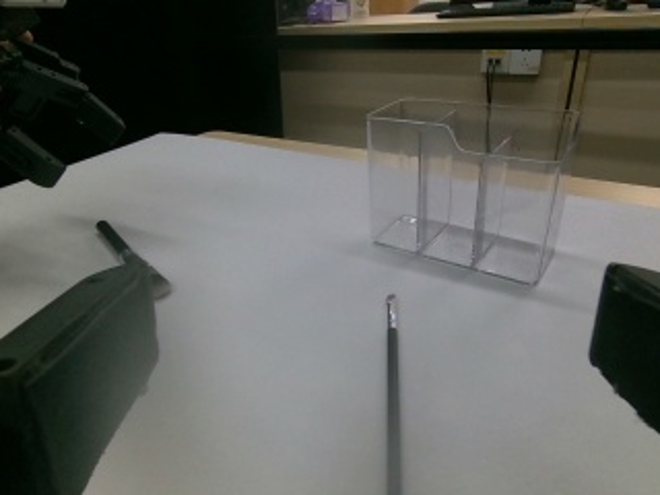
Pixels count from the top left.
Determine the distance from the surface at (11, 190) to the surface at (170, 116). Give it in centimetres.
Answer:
90.7
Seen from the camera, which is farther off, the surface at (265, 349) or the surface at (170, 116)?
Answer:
surface at (170, 116)
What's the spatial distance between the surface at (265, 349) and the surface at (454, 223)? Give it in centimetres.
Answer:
15.0
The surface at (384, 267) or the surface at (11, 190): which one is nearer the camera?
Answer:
surface at (384, 267)
